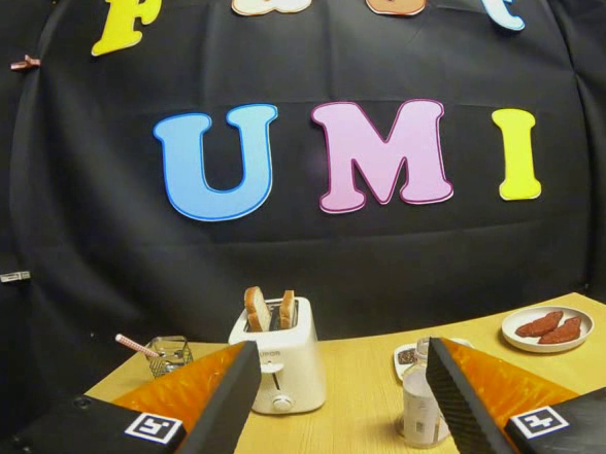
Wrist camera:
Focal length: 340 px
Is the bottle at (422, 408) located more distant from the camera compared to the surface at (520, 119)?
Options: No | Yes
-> No
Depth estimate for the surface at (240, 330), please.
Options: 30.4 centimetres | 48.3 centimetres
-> 48.3 centimetres
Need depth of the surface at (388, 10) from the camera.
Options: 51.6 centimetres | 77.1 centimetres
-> 77.1 centimetres
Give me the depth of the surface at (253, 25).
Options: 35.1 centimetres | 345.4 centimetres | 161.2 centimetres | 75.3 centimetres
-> 75.3 centimetres
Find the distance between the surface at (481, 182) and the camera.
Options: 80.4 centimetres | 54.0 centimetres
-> 80.4 centimetres
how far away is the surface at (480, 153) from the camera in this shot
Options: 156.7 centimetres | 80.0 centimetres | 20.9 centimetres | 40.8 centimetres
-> 80.0 centimetres
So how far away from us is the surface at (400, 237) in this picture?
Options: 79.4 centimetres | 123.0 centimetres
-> 79.4 centimetres
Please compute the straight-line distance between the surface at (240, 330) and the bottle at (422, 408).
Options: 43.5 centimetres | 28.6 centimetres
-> 28.6 centimetres
